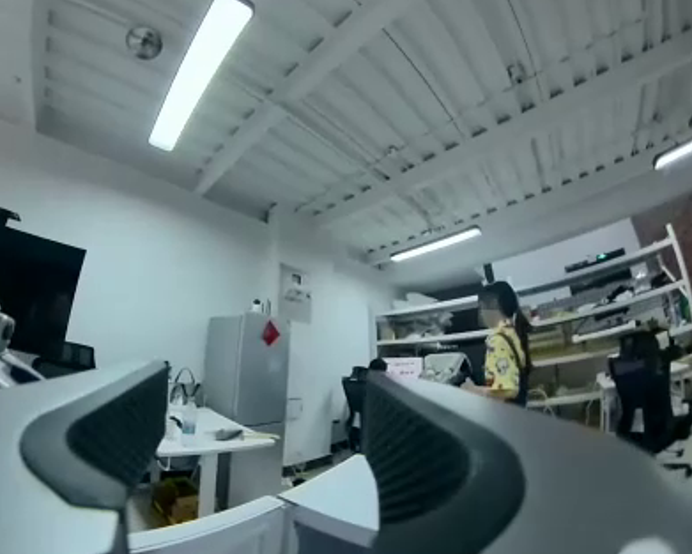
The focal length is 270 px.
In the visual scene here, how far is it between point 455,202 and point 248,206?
2.330m

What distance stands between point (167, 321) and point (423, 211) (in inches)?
112.47

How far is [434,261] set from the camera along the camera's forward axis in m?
3.856

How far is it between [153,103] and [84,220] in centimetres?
108.8

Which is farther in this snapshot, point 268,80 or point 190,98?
point 268,80

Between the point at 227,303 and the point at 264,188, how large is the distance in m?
1.245

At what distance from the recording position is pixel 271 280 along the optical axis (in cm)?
261.6

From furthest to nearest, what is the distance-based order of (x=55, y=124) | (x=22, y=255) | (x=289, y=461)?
(x=289, y=461) → (x=55, y=124) → (x=22, y=255)

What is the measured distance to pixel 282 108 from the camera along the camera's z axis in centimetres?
150.5

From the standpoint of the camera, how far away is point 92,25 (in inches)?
27.17

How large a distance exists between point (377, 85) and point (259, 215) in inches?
74.59

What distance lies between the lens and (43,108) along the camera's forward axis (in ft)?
3.183

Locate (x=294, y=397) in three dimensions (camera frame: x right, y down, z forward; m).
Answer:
(-0.453, 1.188, 2.534)

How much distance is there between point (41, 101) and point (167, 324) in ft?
7.012

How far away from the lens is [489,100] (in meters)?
1.740

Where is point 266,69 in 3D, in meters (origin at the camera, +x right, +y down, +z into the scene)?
(-0.436, -1.323, 1.360)

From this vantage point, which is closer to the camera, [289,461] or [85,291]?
[85,291]

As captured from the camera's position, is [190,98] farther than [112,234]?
No

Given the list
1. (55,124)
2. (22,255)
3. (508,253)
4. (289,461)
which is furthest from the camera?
(508,253)

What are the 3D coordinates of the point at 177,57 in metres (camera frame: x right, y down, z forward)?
(-0.960, -1.370, 1.102)

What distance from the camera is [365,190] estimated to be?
2732 millimetres

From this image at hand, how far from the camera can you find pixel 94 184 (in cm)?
147.1

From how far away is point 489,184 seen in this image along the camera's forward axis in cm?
268.8
